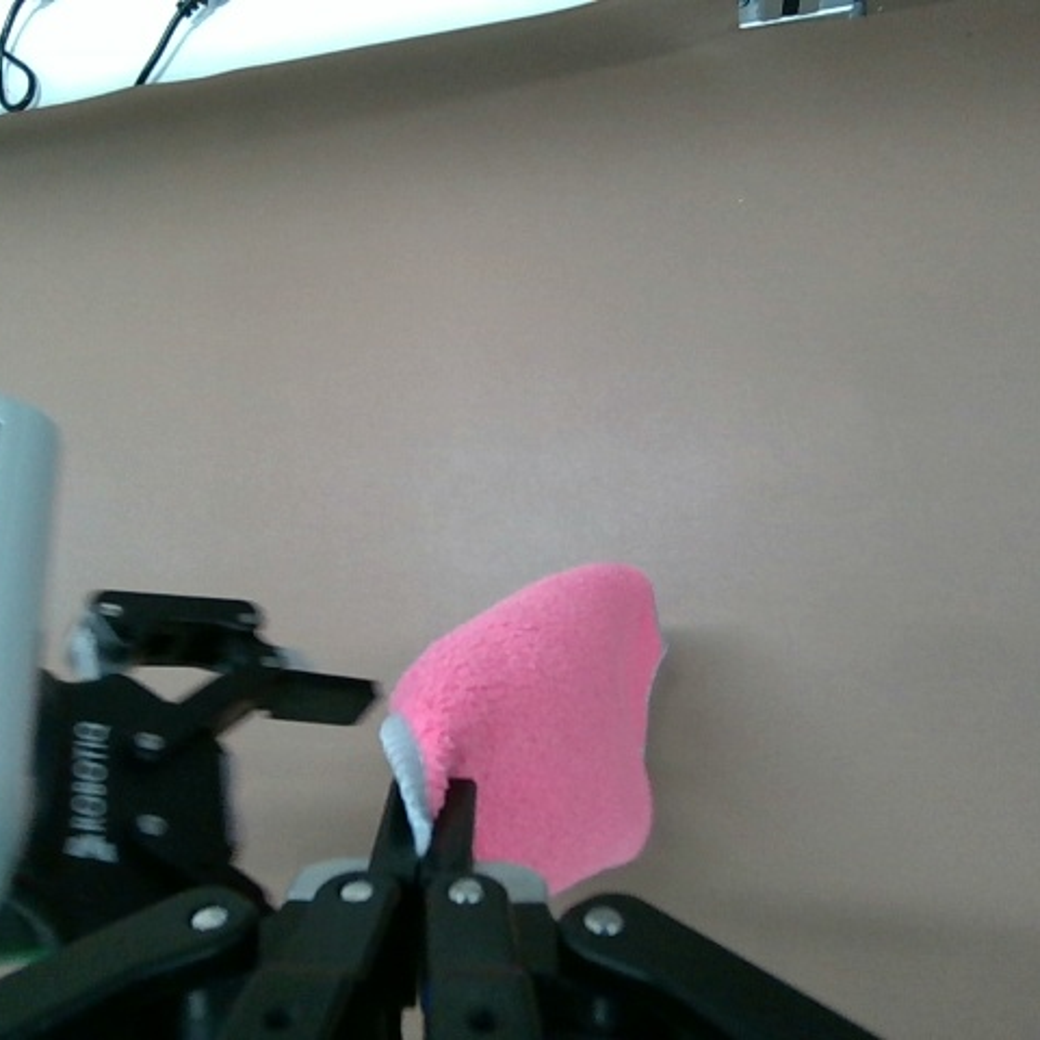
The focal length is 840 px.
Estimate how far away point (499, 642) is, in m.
0.182
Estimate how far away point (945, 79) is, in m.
0.525
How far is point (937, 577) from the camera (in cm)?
48.6
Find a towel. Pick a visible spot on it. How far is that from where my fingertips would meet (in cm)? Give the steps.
Where the fingertips would meet: at (437, 828), depth ≈ 16.4 cm
Towel: at (542, 739), depth ≈ 17.9 cm
Forward = object depth - fingertip depth = 17.9 - 16.4 = 1.5 cm
Right of the fingertips ≈ 2.1 cm
Down from the fingertips ≈ -1.4 cm
Distance = √(forward² + right² + down²) = √(1.5² + 2.1² + (-1.4)²) = 2.9 cm
